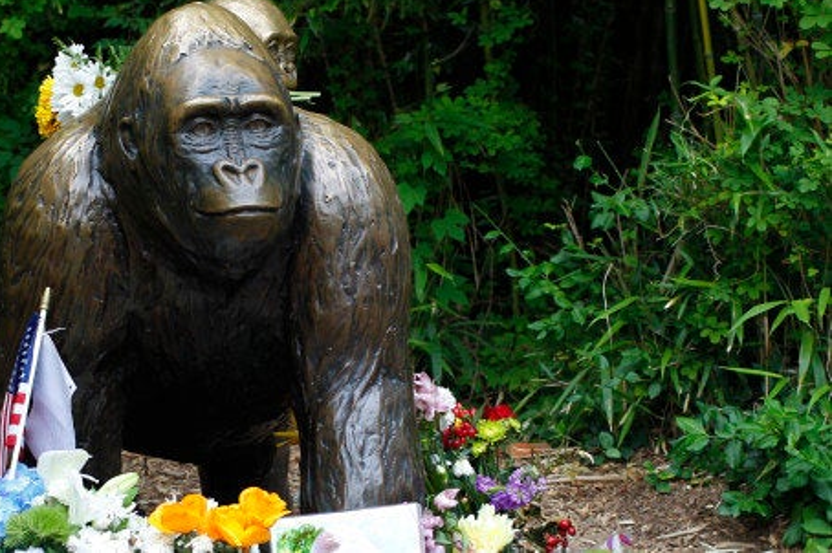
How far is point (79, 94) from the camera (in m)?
4.051
